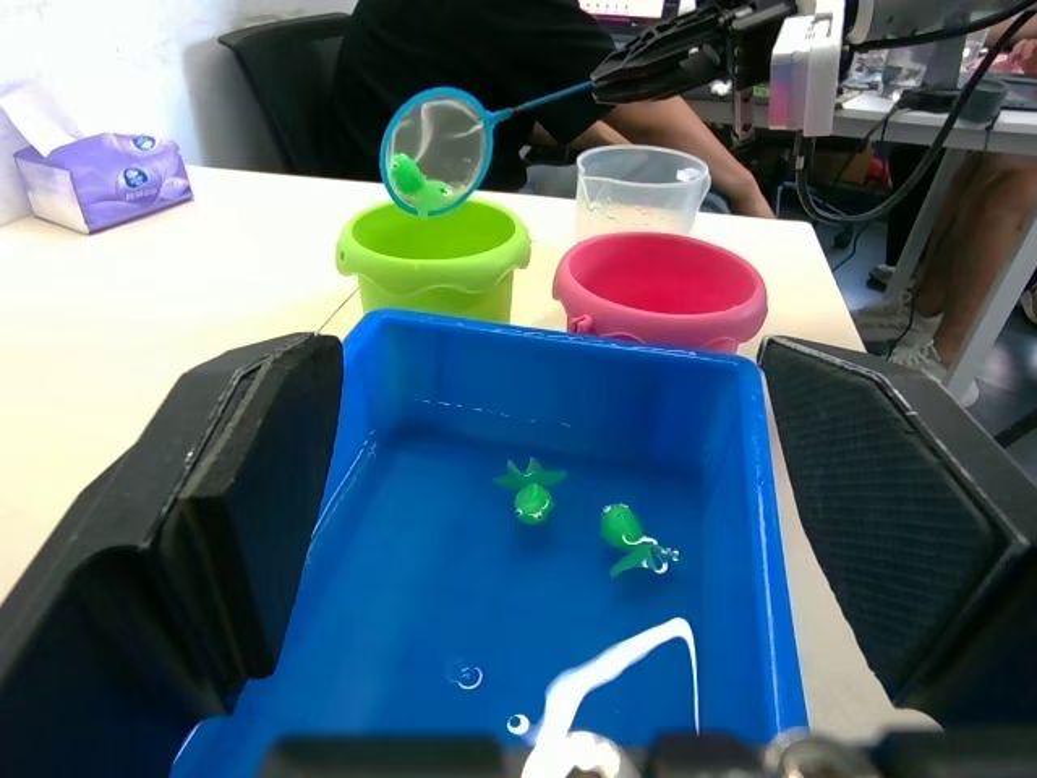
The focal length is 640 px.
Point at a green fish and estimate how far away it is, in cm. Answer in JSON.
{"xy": [535, 503], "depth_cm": 29.4}
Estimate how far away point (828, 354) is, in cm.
8.3
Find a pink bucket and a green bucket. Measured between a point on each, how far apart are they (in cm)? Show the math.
Pink bucket: pixel (645, 287), depth ~ 41.0 cm
Green bucket: pixel (448, 263), depth ~ 34.7 cm
Difference in the image plane ~ 12.0 cm
Depth difference = 41.0 - 34.7 = 6.3 cm
Total distance = sqrt(difference in the image plane**2 + depth difference**2) = sqrt(12.0**2 + 6.3**2) = 13.6 cm
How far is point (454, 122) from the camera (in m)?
0.40
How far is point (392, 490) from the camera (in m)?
0.32
